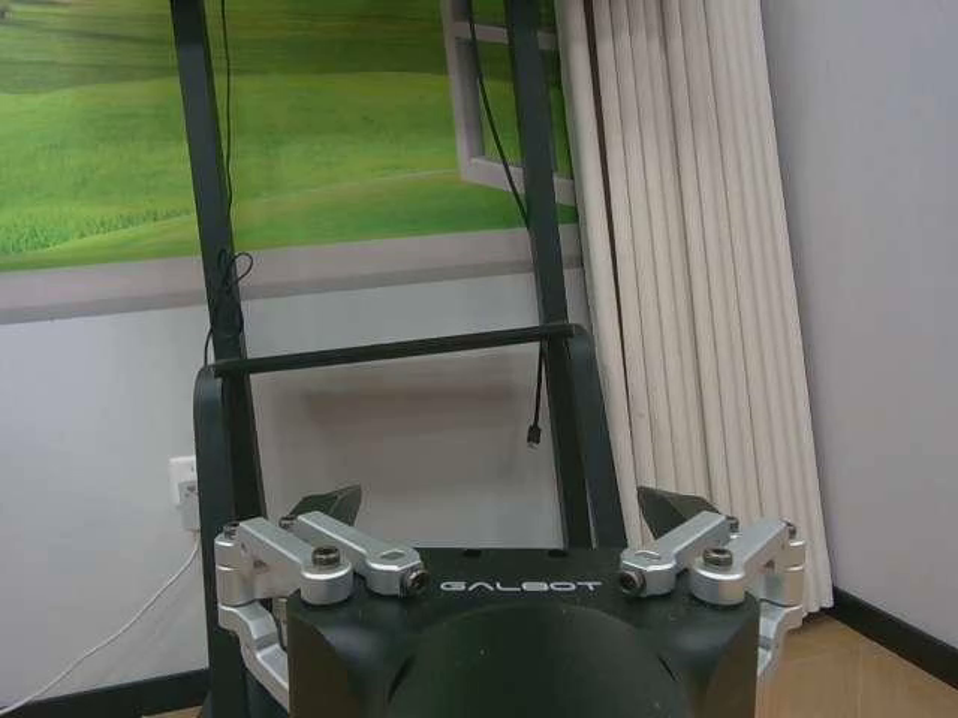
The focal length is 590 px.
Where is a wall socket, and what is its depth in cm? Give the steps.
Location: (184, 486)
Endpoints: (181, 456), (186, 528)
Apparent span = sqrt((186 - 181)**2 + (528 - 456)**2) = 72 px
True span ~ 12.2 cm
Depth = focal length * true span / apparent span = 590 * 12.2 / 72 = 100.0 cm
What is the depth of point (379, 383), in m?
1.065
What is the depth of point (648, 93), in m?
0.985
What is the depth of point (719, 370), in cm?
100.7
